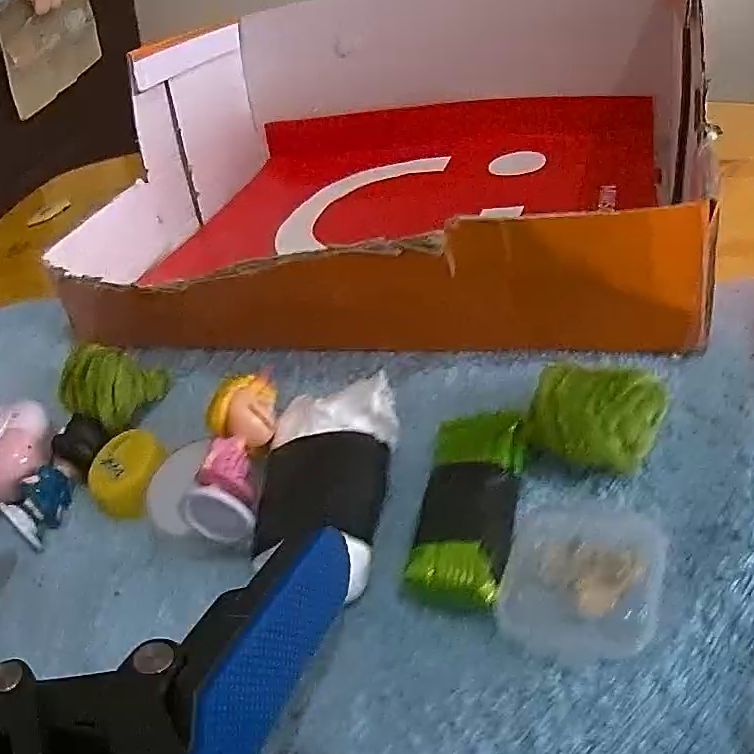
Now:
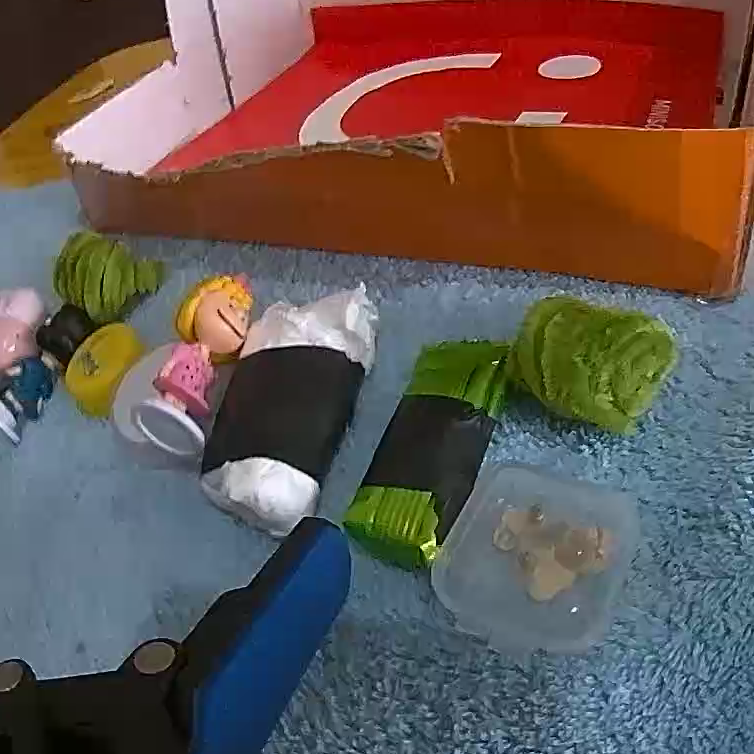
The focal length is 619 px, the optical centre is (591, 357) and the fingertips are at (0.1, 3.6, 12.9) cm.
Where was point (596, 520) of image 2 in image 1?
[627, 545]
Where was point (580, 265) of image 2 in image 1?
[567, 339]
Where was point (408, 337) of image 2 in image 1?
[423, 417]
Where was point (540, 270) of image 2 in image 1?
[530, 348]
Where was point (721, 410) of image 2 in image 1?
[712, 442]
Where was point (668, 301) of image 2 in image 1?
[648, 361]
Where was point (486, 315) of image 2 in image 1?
[490, 391]
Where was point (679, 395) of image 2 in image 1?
[673, 436]
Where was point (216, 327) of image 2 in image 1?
[248, 421]
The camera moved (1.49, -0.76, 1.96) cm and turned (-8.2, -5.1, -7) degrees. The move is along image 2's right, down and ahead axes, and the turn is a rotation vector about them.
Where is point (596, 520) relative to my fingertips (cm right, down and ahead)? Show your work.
Same point in image 1: (627, 545)
Lens distortion: small
Without the rotation = (627, 545) rotated by (8.2, 5.1, 7) degrees = (663, 459)
Disparity in x = 663 - 596 = 67 px
Pixels from centre = 663 - 591 = 72 px
Depth = (focal length × move right - pixels from centre × move ahead) / disparity = (619 × 1.49 - 72 × 1.96) / 67 = (922.31 - 141.12) / 67 = 781.19 / 67 = 11.7 cm
Right of the camera = (x - centre x) × depth / focal length = (596 - 591) × 11.7 / 619 = 0.1 cm
Down from the camera = (y - centre y) × depth / focal length = (520 - 357) × 11.7 / 619 = 3.1 cm
Offset = (right, down, depth) - fingertips = (0.1, 3.1, 11.7) - (0.1, 3.6, 12.9) = (0.0, -0.5, -1.2) cm
Between the fingers? yes
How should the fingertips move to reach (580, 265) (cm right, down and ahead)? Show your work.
Same point in image 1: (567, 339)
Lens distortion: small
Without the rotation = (567, 339) rotated by (8.2, 5.1, 7) degrees = (630, 250)
Disparity in x = 630 - 580 = 50 px
Pixels from centre = 630 - 591 = 39 px
Depth = (focal length × move right - pixels from centre × move ahead) / disparity = (619 × 1.49 - 39 × 1.96) / 50 = (922.31 - 76.44) / 50 = 845.87 / 50 = 16.9 cm
Right of the camera = (x - centre x) × depth / focal length = (580 - 591) × 16.9 / 619 = -0.3 cm
Down from the camera = (y - centre y) × depth / focal length = (265 - 357) × 16.9 / 619 = -2.5 cm
Offset = (right, down, depth) - fingertips = (-0.3, -2.5, 16.9) - (0.1, 3.6, 12.9) = (-0.4, -6.1, 4.0) cm
Between the fingers? no
